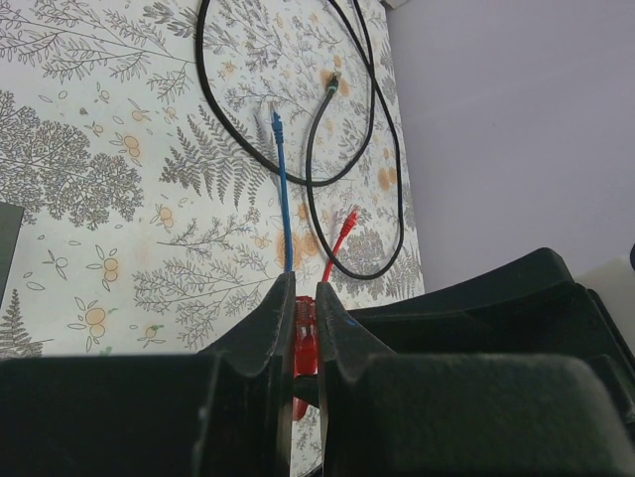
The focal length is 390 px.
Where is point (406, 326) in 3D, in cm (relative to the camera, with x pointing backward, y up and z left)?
(-17.7, -3.8, -4.4)

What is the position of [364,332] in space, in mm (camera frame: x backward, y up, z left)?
(-93, -21, -13)

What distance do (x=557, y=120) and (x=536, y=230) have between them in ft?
0.591

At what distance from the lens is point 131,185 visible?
0.964ft

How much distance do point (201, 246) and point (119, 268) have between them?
7.5cm

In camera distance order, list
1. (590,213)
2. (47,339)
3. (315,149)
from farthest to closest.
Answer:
(590,213) → (315,149) → (47,339)

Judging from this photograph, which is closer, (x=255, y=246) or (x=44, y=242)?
(x=44, y=242)

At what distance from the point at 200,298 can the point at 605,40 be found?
0.702 meters

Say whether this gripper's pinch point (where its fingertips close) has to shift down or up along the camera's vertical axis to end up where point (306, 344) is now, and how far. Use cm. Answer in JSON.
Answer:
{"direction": "down", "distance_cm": 2.1}

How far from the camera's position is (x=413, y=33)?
2.537 feet

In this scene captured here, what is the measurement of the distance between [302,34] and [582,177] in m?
0.484

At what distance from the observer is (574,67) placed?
613 mm

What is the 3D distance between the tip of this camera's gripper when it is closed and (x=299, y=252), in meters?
0.293

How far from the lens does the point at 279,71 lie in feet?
1.508

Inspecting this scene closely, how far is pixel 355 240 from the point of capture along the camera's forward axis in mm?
545

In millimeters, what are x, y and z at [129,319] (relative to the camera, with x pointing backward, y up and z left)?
(-279, -56, 130)

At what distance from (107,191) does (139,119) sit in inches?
2.66

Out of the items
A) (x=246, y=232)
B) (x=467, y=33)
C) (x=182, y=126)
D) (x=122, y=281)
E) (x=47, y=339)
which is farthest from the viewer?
(x=467, y=33)

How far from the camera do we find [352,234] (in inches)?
21.35

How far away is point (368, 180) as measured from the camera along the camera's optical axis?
0.601m

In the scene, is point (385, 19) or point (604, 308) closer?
point (604, 308)

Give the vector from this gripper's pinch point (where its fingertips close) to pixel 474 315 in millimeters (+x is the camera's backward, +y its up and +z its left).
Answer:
(-22, -14, -74)

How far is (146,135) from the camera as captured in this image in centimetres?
31.0

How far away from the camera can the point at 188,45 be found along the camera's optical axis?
356 mm

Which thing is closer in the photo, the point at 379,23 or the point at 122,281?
the point at 122,281

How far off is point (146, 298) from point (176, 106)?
16.6 centimetres

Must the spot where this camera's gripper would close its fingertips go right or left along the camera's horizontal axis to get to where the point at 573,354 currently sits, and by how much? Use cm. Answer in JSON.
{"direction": "right", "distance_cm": 10.7}
